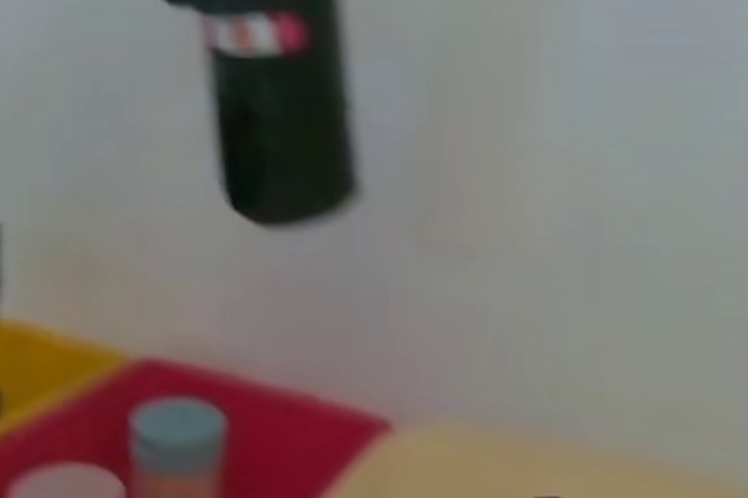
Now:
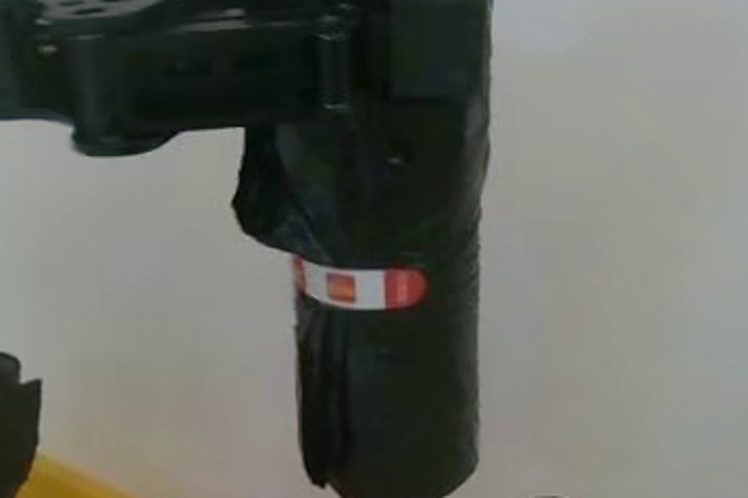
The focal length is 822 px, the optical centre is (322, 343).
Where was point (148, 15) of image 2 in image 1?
out of view
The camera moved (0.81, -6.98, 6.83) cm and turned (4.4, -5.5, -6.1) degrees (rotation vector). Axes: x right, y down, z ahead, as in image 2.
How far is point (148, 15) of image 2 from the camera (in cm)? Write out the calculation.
Match in image 1: out of view, so can't triangulate
Estimated depth: about 14.8 cm
